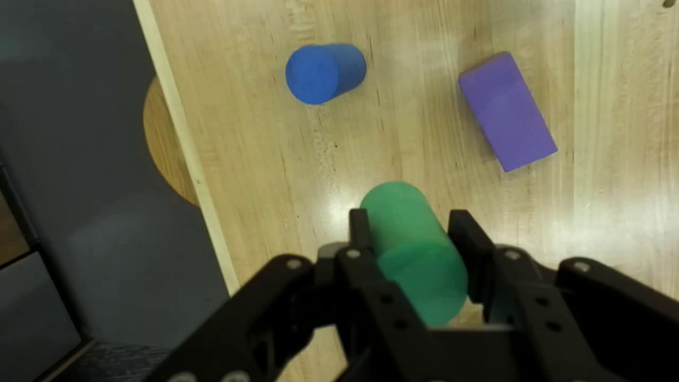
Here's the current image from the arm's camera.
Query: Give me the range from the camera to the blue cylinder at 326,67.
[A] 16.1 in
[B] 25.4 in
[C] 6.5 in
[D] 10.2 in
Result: [D] 10.2 in
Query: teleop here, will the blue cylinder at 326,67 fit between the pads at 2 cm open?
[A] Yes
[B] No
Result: [B] No
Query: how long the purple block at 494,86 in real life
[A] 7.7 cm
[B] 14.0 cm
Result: [A] 7.7 cm
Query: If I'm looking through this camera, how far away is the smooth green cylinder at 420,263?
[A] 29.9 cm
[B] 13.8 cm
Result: [B] 13.8 cm
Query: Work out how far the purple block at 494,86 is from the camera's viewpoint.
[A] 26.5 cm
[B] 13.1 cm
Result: [A] 26.5 cm
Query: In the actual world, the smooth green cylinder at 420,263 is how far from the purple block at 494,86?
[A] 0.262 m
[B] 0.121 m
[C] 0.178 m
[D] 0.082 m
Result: [C] 0.178 m
